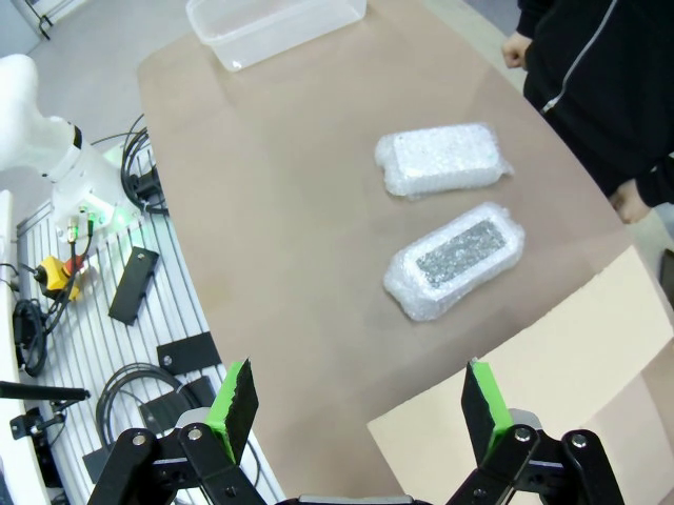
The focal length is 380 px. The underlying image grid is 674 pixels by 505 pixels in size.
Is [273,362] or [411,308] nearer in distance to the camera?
[411,308]

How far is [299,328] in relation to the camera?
1.534ft

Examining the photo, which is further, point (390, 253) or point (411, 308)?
point (390, 253)

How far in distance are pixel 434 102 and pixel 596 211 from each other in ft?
0.997

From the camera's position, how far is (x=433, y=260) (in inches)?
16.71

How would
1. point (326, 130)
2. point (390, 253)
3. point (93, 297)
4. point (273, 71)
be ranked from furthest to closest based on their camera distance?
point (93, 297) → point (273, 71) → point (326, 130) → point (390, 253)

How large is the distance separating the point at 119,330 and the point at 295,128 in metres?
0.498

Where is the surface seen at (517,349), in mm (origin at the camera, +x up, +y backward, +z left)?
(-81, -314, -163)

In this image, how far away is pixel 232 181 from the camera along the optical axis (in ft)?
1.804

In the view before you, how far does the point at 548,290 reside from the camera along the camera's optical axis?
1.465ft

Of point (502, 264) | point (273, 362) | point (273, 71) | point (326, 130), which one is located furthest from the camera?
point (273, 71)

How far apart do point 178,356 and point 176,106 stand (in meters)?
0.450

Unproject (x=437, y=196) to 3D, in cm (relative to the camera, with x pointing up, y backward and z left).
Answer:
(8.8, -50.6, -13.7)

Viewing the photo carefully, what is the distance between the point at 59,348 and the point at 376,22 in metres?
0.933

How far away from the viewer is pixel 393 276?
0.435m

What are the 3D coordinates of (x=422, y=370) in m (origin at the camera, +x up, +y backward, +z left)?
(-0.131, -0.435, -0.101)

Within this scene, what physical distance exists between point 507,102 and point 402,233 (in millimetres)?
301

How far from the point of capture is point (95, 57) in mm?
2145

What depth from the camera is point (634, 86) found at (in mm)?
389

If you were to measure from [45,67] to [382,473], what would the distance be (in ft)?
12.048

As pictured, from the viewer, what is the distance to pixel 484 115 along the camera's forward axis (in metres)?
0.543

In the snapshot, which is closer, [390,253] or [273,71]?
[390,253]

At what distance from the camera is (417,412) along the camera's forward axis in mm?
307
